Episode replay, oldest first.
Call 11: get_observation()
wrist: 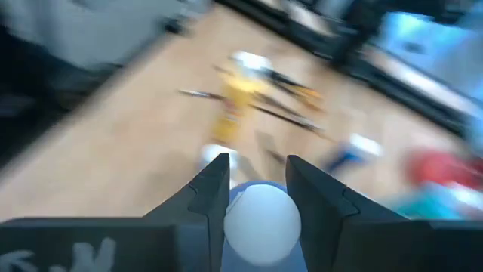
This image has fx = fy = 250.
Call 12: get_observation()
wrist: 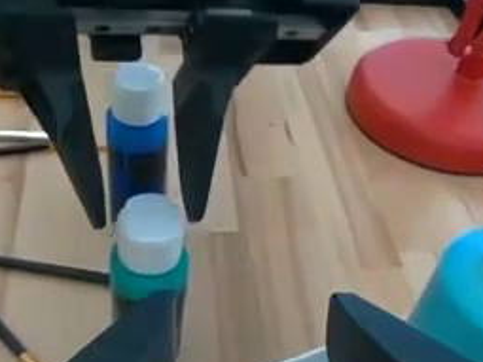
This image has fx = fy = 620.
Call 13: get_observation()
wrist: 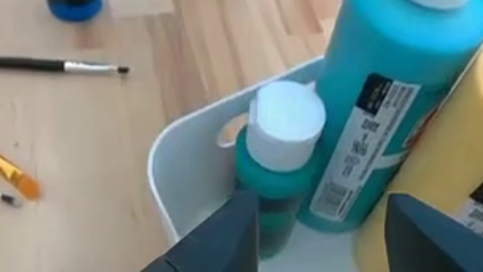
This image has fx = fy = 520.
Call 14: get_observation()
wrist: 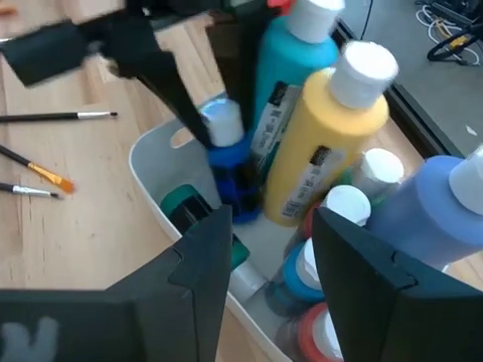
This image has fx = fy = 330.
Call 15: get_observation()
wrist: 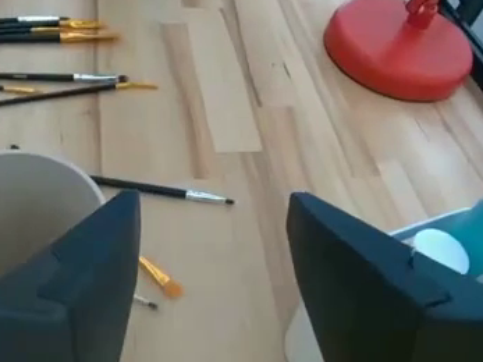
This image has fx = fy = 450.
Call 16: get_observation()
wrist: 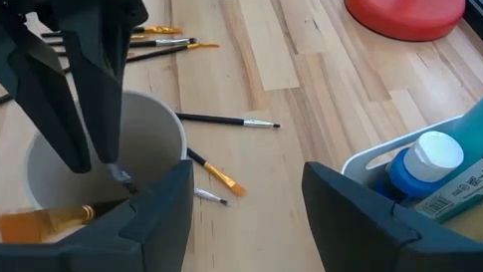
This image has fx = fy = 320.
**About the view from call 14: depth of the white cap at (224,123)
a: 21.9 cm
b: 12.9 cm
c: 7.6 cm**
a

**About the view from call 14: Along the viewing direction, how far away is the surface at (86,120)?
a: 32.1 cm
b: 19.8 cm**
a

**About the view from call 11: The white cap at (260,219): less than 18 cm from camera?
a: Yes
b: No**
a

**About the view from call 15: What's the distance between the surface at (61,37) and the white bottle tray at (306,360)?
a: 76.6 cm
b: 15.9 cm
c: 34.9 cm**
c

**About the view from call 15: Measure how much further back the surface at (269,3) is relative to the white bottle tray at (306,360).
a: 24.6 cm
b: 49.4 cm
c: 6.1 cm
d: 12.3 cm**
a

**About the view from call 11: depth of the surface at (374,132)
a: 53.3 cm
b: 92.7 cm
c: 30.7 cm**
a

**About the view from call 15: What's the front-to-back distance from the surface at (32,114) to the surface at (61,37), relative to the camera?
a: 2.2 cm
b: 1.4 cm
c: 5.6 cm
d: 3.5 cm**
c

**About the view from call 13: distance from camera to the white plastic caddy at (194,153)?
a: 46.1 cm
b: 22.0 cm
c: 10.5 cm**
b

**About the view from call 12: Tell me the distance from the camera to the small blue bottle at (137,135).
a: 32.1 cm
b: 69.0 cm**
a

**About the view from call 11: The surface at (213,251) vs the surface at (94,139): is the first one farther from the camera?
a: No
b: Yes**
a

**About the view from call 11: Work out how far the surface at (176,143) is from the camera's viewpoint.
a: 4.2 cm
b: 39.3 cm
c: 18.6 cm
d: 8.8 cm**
b

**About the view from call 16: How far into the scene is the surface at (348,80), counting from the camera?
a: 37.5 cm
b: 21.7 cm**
a

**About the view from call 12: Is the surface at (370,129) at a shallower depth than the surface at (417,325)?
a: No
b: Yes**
a

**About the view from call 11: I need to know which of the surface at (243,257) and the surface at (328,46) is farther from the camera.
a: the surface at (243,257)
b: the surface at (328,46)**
b

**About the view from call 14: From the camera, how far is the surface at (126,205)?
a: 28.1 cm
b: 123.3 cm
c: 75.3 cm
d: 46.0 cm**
a

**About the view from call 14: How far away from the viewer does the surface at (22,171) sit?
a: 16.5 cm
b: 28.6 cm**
b

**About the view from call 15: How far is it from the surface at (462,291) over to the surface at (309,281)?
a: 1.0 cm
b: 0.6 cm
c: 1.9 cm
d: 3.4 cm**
d

